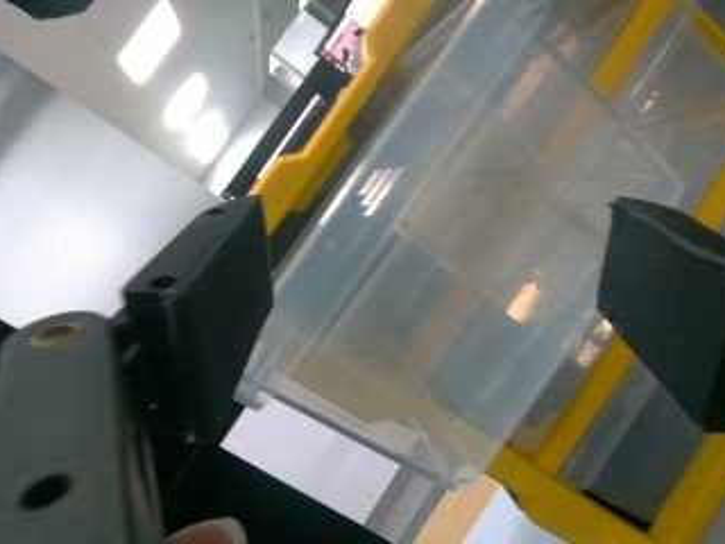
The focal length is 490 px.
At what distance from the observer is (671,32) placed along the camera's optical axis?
0.767 feet

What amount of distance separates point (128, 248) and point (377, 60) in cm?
156.5

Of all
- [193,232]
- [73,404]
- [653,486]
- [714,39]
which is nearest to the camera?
[73,404]

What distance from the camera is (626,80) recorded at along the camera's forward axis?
0.235 m

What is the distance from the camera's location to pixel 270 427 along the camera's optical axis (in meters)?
1.799

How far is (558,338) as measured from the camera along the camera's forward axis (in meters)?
0.197

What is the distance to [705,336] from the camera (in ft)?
0.258

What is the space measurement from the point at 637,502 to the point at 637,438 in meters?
0.039

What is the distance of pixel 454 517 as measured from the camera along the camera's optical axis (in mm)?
487

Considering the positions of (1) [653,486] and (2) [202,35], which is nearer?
(1) [653,486]

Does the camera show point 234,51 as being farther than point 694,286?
Yes

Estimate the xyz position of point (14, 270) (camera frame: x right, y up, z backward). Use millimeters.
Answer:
(-1014, 3, -1518)

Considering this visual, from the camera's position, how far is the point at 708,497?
262 mm

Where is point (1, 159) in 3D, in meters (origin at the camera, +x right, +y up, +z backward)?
(-1.060, 0.331, -1.532)

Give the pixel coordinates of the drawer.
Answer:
(467, 259)

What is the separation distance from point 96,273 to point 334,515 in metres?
1.011

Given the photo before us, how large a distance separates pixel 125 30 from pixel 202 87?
40.4cm

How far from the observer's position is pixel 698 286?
3.15 inches
